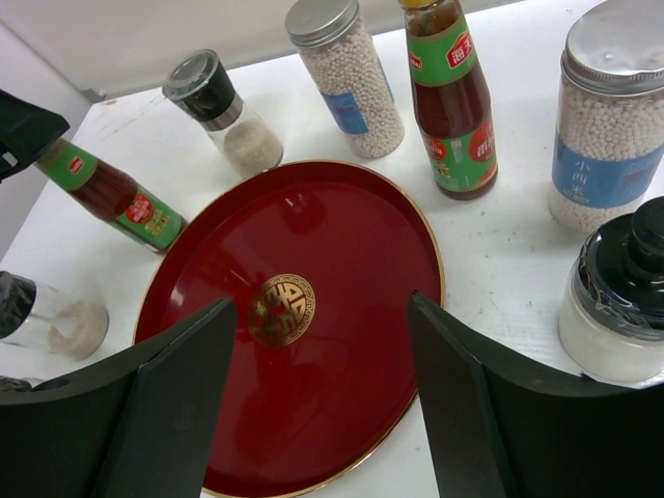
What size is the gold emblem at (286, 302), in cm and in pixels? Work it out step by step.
True span ≈ 6.9 cm
Edge pixels: (260, 341), (303, 278)
Span in the image = √((303 - 260)² + (341 - 278)²) = 76 px
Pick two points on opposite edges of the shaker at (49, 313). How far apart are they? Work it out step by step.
True span ≈ 6.3 cm
Edge pixels: (41, 350), (56, 289)
Span in the image = √((56 - 41)² + (350 - 289)²) = 63 px
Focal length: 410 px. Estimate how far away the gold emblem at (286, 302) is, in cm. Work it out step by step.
Depth = focal length · true span / span in the image = 410 · 6.9 / 76 = 37.2 cm
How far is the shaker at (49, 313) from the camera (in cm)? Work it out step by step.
Depth = focal length · true span / span in the image = 410 · 6.3 / 63 = 41.0 cm
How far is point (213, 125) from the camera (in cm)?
40.3
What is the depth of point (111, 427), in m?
0.07
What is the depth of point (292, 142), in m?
0.48
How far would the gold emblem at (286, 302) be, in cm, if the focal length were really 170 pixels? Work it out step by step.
Depth = focal length · true span / span in the image = 170 · 6.9 / 76 = 15.4 cm
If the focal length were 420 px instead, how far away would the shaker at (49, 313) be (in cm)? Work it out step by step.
Depth = focal length · true span / span in the image = 420 · 6.3 / 63 = 42.0 cm
